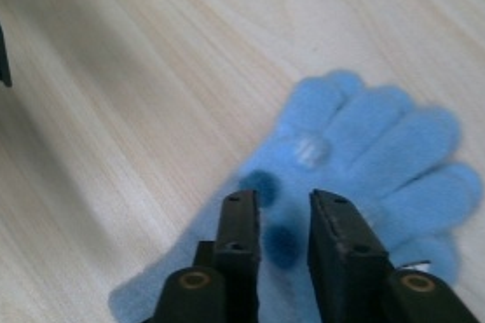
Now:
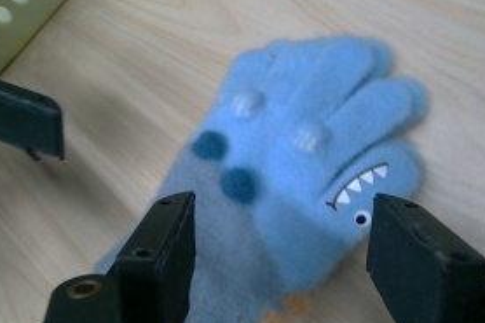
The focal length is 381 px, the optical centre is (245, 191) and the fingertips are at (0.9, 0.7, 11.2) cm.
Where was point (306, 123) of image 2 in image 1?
[365, 196]
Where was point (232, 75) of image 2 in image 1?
[296, 105]
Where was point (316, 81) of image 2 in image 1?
[387, 154]
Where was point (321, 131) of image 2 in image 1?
[378, 211]
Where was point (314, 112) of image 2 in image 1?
[376, 187]
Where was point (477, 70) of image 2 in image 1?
out of view
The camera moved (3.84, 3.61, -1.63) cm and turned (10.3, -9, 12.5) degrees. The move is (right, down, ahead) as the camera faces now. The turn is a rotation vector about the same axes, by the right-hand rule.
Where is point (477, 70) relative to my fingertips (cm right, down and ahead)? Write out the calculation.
Same point in image 1: out of view, so can't triangulate
Estimated depth: about 14.2 cm
Right of the camera = (x - centre x) * depth / focal length = (477 - 245) * 14.2 / 381 = 8.6 cm
Down from the camera = (y - centre y) * depth / focal length = (70 - 191) * 14.2 / 381 = -4.5 cm
From the fingertips = (right, down, depth) - fingertips = (8.6, -4.5, 14.2) - (0.9, 0.7, 11.2) = (7.7, -5.2, 3.0) cm
If I closed now, would that point be between the fingertips? no
